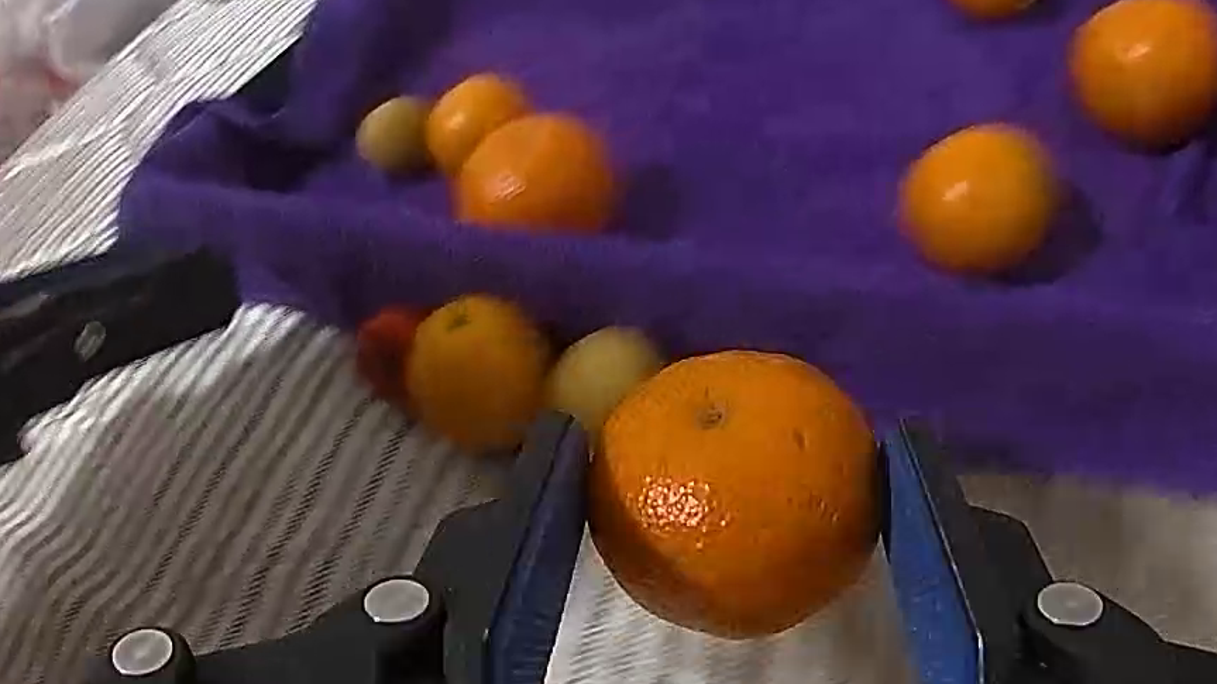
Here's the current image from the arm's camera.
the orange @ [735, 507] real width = 1.4 inches
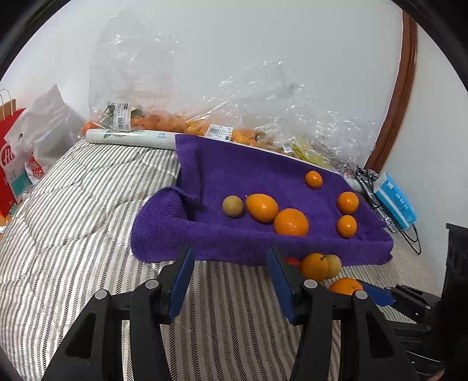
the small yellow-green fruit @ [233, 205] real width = 0.9 inches
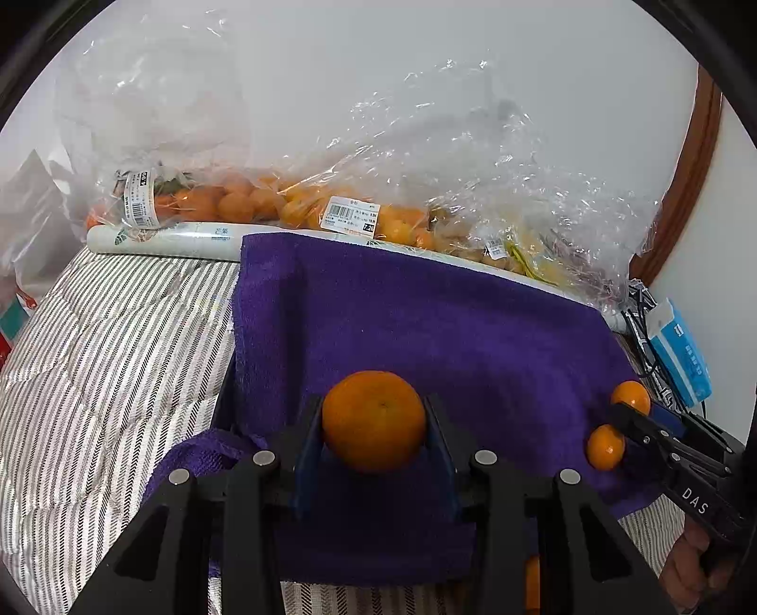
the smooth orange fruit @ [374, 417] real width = 1.5 inches
